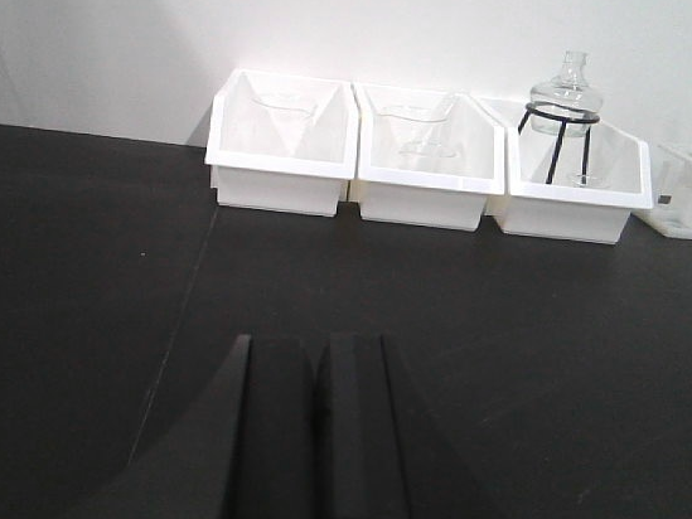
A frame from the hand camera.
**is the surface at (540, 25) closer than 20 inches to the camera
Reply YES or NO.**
NO

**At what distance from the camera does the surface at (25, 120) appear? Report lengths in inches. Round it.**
about 32 inches

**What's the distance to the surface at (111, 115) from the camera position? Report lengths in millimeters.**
about 817 millimeters

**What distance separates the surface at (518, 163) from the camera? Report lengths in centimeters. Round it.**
about 67 centimeters

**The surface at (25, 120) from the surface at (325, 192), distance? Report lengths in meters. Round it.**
about 0.45 meters

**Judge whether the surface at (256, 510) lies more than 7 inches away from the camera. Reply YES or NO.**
NO

